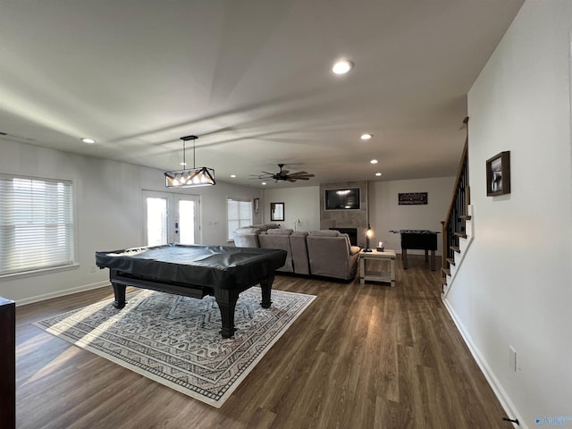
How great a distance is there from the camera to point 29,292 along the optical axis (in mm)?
3590

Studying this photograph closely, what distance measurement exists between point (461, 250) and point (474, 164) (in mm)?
925

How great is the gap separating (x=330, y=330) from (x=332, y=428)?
4.11 ft

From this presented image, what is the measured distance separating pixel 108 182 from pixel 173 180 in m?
2.07

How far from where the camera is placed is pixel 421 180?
739 cm

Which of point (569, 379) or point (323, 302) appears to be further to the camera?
point (323, 302)

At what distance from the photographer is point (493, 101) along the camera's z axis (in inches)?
68.4

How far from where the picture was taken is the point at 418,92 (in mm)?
2213

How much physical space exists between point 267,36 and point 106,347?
311cm

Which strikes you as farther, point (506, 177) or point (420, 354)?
point (420, 354)

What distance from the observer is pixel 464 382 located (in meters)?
1.80

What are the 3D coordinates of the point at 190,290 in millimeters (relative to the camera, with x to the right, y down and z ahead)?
(-1064, 844, 2582)

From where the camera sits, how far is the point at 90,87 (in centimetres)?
205

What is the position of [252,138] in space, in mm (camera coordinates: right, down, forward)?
(-506, -1139, 3484)

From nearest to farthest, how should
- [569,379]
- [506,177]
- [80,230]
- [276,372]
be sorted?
[569,379]
[506,177]
[276,372]
[80,230]

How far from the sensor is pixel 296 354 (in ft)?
7.23

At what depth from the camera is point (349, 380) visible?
1.85 m

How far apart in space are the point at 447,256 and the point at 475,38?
3076 mm

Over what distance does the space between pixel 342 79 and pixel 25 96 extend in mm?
2936

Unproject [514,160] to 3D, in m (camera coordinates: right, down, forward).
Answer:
(1.45, -0.34, 1.47)

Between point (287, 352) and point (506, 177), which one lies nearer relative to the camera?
point (506, 177)

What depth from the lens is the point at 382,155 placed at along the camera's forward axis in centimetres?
458

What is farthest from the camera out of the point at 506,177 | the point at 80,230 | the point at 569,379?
the point at 80,230
